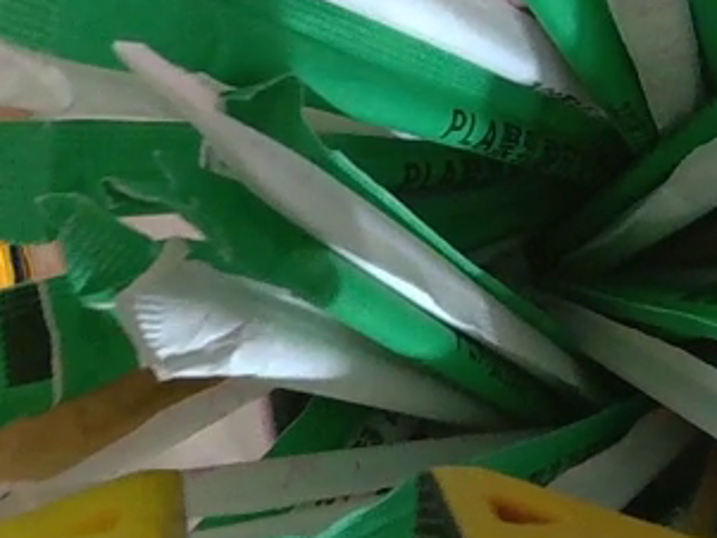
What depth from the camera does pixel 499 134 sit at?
0.141 m

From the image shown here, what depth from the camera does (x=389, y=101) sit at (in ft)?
0.383

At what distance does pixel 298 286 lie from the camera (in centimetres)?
10.0

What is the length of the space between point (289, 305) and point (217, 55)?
29 millimetres

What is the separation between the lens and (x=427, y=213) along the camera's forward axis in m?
0.153

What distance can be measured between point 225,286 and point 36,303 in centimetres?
2.0

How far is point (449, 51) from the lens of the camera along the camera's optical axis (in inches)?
4.69

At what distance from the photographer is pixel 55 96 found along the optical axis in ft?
0.296

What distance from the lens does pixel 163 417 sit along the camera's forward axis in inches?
4.21

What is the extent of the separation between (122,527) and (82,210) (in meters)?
0.028

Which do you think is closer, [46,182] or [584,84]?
[46,182]

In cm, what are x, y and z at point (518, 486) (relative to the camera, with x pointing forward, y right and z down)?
(8.6, 1.4, 1.9)

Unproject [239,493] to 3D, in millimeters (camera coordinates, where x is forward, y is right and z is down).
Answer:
(116, -15, 27)

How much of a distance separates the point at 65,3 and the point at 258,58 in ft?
0.070

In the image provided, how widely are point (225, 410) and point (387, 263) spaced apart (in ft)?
0.089

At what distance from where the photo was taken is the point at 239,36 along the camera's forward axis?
0.092 m

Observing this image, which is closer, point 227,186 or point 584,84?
point 227,186

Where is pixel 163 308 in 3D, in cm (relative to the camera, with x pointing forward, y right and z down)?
(8.8, -1.8, 0.4)

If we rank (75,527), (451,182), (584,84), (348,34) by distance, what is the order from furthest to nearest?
1. (451,182)
2. (584,84)
3. (348,34)
4. (75,527)

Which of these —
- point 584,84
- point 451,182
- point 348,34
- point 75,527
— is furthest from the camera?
point 451,182

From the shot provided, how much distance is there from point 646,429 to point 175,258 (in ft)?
0.360

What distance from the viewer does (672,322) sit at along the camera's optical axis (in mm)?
145

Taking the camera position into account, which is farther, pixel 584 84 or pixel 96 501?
pixel 584 84
